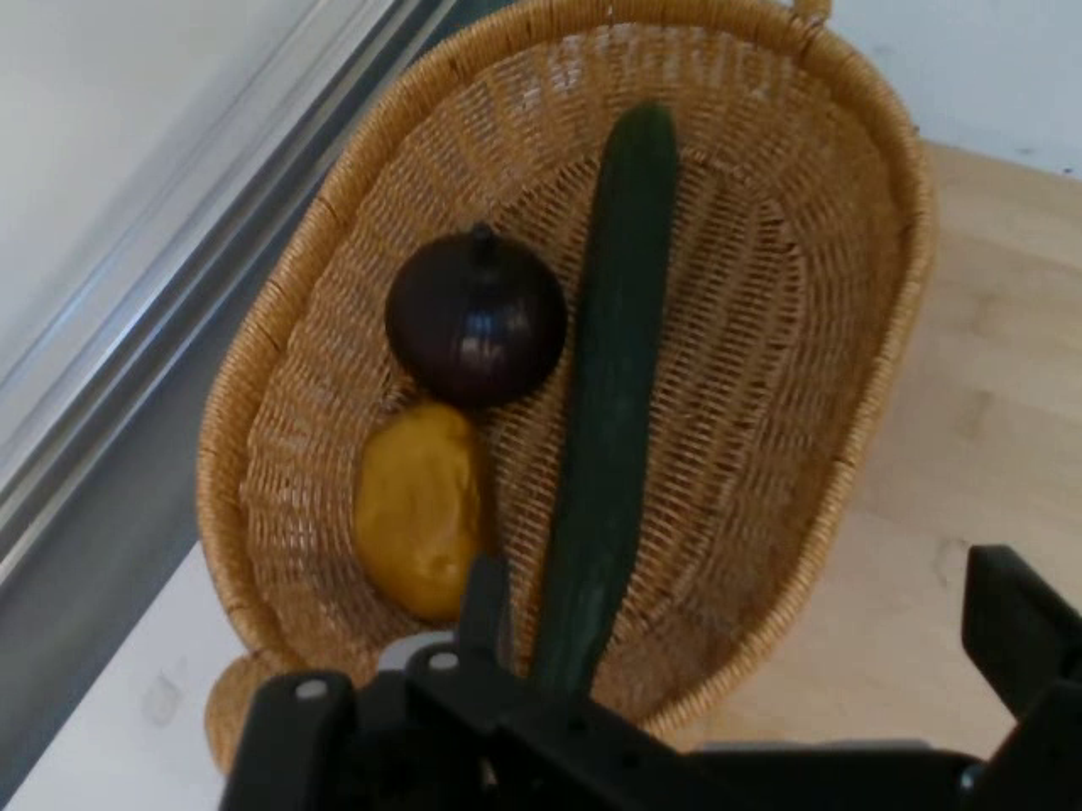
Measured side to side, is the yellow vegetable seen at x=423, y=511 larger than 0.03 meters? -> yes
